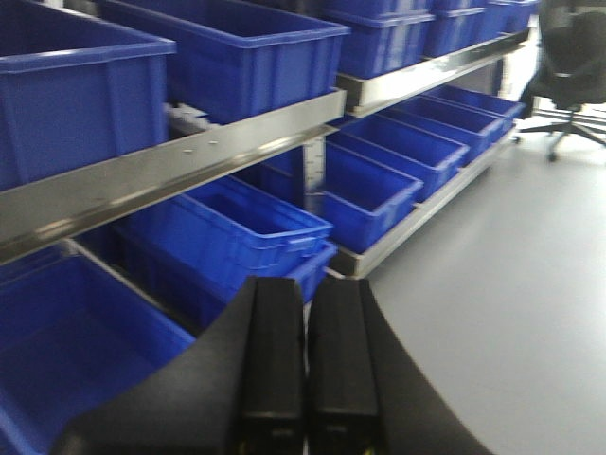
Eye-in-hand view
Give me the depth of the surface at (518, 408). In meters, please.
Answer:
About 1.125 meters
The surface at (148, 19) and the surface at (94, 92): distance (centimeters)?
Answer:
About 39.8 centimeters
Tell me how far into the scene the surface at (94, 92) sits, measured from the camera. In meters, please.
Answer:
About 0.622 meters
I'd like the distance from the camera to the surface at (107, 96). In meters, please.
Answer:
About 0.640 meters
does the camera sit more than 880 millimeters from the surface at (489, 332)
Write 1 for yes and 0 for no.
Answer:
1
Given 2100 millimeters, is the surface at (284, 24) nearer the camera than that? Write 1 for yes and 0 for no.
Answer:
1
